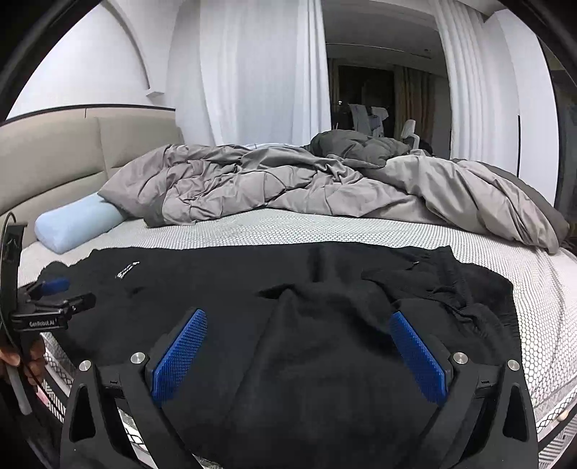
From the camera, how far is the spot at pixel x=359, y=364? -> 0.16m
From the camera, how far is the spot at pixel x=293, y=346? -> 0.18m
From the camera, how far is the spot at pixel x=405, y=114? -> 3.52m
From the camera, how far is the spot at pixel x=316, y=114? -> 1.84m
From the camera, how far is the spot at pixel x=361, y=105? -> 3.39m
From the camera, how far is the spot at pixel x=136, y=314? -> 0.23m
